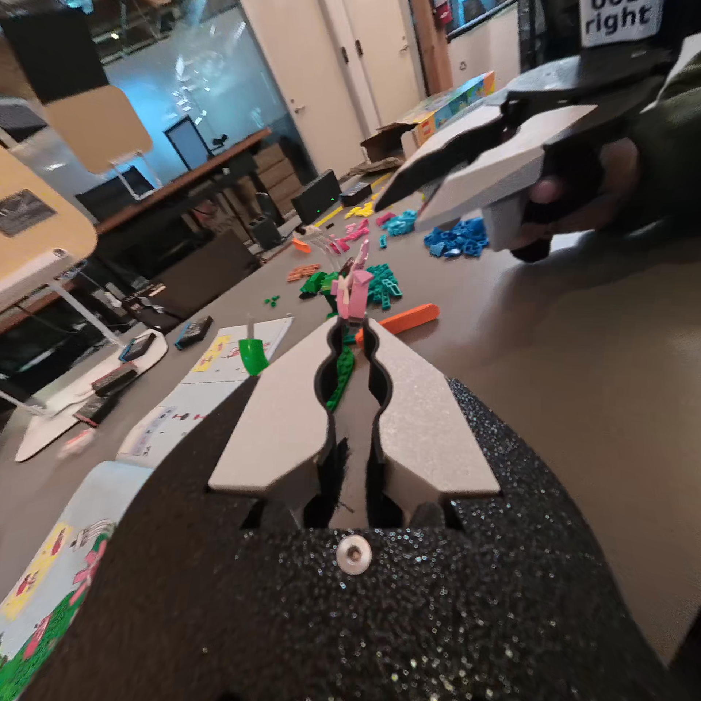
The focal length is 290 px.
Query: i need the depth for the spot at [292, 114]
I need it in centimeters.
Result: Approximately 351 cm.
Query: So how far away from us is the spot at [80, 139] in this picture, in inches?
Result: Approximately 46 in.
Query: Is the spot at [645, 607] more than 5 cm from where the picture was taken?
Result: Yes.
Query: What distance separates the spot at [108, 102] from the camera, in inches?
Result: That's 48 in.
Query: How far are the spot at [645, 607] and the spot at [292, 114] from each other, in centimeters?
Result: Somewhere around 455 cm.
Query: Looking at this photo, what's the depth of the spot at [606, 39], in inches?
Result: It's roughly 7 in from the lens.
